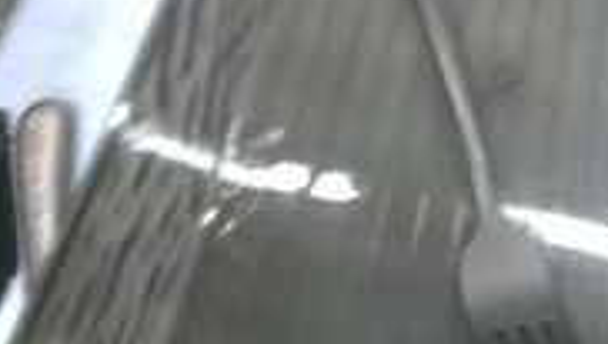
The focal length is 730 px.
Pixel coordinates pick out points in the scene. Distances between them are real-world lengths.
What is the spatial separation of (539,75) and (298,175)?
7.8 centimetres

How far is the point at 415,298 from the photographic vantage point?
0.644 ft

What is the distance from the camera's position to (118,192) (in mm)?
142

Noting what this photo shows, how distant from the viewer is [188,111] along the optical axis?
0.171 m

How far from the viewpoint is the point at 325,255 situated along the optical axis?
0.663 feet

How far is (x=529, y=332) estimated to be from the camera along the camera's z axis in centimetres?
19.0

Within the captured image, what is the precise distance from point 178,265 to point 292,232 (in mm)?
33

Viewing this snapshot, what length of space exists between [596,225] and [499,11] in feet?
0.237

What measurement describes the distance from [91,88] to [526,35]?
0.450ft

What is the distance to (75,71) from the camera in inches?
9.10

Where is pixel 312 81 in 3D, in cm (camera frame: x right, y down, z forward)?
(0.2, -2.8, 22.2)

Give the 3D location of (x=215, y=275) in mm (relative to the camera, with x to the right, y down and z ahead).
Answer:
(-25, 28, 202)

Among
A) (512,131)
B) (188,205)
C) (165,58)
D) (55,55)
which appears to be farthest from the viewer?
(55,55)

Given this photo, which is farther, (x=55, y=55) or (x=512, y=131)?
(x=55, y=55)

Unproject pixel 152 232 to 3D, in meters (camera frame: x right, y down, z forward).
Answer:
(-0.035, 0.014, 0.168)

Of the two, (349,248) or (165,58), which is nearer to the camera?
(165,58)

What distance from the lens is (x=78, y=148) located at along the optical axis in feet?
0.724

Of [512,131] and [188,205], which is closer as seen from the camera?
[188,205]

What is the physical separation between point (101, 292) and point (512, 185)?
0.117 m

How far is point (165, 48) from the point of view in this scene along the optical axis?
0.147m

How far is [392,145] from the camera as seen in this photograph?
0.213 m

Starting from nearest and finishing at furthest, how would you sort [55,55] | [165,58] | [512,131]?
[165,58] < [512,131] < [55,55]

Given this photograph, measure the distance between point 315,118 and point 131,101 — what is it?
0.087m
